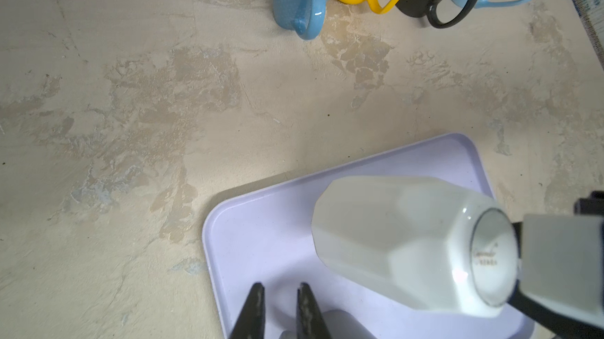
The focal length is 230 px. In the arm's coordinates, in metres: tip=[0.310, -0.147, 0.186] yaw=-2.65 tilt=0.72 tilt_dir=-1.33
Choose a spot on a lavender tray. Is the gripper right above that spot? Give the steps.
Lavender tray: pixel (256, 234)
Going straight down, the gripper lands at: (254, 250)
Gap right in the picture ~ 0.002 m
Gap up in the picture ~ 0.016 m
Picture right, in the arm's axes = (cos(yaw), sin(yaw)) = (cos(-2.65), sin(-2.65)) = (-0.882, -0.472)
Picture up, in the arm's axes = (-sin(yaw), cos(yaw)) = (0.472, -0.882)
Move = gap right * picture right + gap up * picture up = 0.002 * (-0.882, -0.472) + 0.016 * (0.472, -0.882) = (0.006, -0.015) m
New position = tip + move = (0.310, -0.147) + (0.006, -0.015) = (0.316, -0.162) m
Distance to move = sqrt(0.006**2 + (-0.015)**2) = 0.016 m
Lined up (within 0.02 m)? 0.016 < 0.02, so yes
